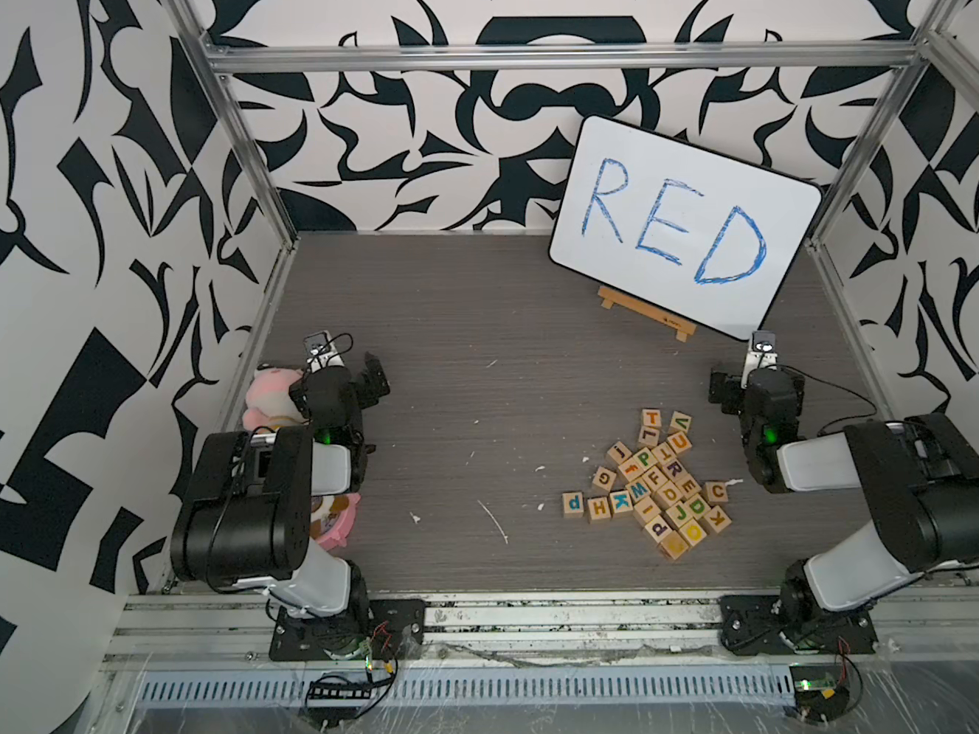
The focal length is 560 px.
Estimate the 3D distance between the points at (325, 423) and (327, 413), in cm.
1.7
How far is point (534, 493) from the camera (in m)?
0.876
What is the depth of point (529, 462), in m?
0.910
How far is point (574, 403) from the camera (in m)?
0.974
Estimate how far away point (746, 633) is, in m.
0.750
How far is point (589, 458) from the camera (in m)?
0.911
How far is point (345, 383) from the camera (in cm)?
73.5
